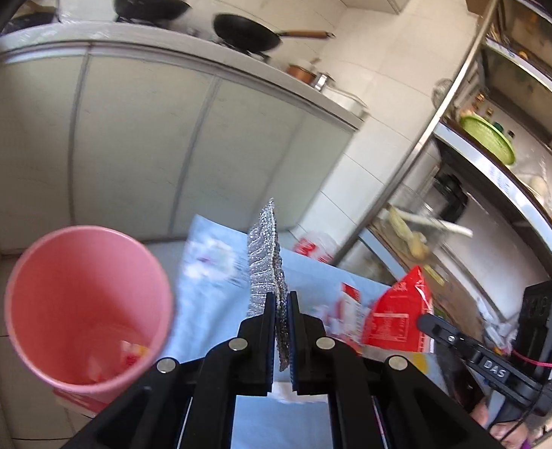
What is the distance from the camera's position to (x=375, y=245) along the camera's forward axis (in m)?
0.64

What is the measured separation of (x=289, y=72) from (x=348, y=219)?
90.9cm

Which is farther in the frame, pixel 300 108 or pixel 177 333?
pixel 300 108

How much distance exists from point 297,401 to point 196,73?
74.9cm

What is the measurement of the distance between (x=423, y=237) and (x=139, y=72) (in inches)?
38.60

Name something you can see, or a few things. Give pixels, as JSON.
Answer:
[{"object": "pink bin", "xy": [83, 306]}, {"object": "metal shelf rack", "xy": [511, 196]}]

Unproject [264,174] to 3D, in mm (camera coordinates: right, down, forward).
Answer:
(-49, -212, 965)

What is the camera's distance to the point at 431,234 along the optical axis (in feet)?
2.07

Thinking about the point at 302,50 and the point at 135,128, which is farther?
the point at 302,50

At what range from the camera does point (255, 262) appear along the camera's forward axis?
0.13m

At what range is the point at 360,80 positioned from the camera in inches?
40.52

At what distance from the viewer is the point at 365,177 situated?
3.526 ft

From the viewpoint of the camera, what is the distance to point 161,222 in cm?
81.9

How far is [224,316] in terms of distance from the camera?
266 mm

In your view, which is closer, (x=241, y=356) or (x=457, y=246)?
(x=241, y=356)

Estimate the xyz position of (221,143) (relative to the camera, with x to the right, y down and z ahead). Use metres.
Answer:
(-0.187, -0.277, 0.749)

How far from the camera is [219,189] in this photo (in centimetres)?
88.6

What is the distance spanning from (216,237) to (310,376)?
0.32 m
